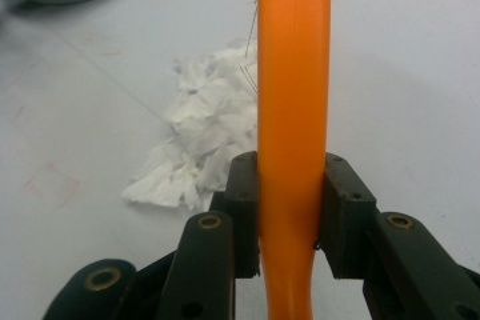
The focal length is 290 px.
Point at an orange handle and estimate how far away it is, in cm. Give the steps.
Pixel: (294, 48)
Edge pixels: (259, 160), (324, 160)
Span in pixels = 324 - 259 = 65 px
True span ~ 2.0 cm
Depth = focal length * true span / span in pixels = 290 * 2.0 / 65 = 8.9 cm
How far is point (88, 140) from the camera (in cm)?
25.4
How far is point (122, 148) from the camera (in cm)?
24.7
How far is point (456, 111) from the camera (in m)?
0.229
